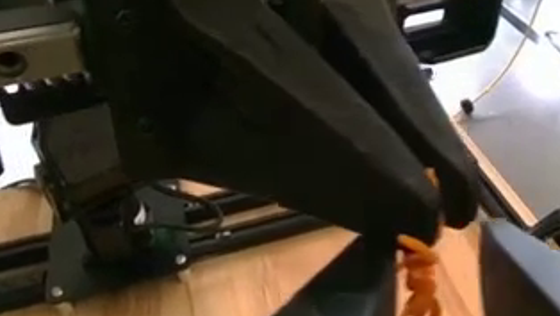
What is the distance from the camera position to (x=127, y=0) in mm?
117

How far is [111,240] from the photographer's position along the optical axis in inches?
21.93

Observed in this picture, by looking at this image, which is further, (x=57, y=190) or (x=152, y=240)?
(x=152, y=240)

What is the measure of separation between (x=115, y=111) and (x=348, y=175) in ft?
0.180

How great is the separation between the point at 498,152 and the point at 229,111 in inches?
80.70

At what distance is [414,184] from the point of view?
0.297 feet

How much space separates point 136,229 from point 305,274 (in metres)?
0.161

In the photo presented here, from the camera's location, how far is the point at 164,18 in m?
0.116

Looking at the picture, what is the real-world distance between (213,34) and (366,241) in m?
0.048

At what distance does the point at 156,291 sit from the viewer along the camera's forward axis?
57.2 cm

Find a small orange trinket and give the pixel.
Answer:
[416, 295]

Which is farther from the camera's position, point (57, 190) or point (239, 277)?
point (239, 277)

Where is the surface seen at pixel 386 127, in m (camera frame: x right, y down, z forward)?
(0.018, -0.005, 0.098)

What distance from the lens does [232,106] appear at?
0.388 feet

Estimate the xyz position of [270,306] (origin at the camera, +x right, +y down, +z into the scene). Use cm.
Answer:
(-0.7, 13.4, 54.0)

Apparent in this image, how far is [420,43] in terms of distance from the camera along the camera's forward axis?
19.0 centimetres

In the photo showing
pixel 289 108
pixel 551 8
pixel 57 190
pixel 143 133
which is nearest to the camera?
pixel 289 108

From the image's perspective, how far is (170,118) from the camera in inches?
5.16
